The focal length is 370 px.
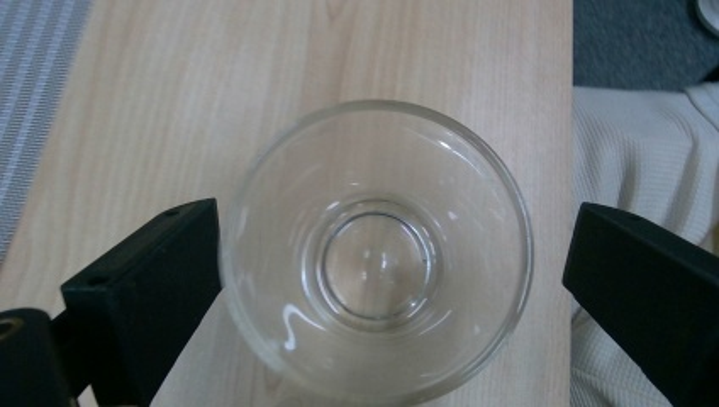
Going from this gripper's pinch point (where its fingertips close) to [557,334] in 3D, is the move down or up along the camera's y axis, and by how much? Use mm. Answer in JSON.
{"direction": "down", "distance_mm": 50}

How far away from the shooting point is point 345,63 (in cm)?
19.3

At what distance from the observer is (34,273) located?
176 mm

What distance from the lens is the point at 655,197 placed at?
19.8 cm

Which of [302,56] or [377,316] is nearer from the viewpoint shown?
[377,316]

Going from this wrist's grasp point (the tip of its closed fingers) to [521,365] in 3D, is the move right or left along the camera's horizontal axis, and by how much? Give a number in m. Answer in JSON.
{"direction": "right", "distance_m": 0.060}

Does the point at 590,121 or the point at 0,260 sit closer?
the point at 0,260

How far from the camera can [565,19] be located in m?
0.19

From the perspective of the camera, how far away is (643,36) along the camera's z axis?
0.83m

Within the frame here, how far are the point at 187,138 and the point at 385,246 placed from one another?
11.6 cm

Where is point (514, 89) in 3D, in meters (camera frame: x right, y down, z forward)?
(0.079, -0.058, 0.186)

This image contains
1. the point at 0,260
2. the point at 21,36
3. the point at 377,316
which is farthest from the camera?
the point at 21,36

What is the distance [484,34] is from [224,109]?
0.465 feet

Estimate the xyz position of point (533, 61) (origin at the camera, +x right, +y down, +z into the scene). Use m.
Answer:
(0.089, -0.073, 0.189)

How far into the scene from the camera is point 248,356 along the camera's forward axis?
16.3 cm

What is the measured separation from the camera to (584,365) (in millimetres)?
196

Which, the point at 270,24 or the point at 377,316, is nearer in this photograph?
the point at 377,316

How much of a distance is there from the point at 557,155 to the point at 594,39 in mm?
864

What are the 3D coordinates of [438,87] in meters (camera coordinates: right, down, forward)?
(0.040, -0.060, 0.188)

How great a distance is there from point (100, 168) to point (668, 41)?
3.607 feet

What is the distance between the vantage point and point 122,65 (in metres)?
0.20

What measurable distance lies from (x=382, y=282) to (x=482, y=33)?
0.461 ft

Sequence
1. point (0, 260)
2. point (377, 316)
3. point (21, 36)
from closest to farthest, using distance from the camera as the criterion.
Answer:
1. point (377, 316)
2. point (0, 260)
3. point (21, 36)

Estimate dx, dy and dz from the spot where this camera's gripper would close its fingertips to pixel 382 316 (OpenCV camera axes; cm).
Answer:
(0.0, 3.9, 3.9)

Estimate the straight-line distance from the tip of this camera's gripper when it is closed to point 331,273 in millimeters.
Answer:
57

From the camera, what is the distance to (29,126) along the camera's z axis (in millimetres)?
194

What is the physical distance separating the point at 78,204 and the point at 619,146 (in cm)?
28.7
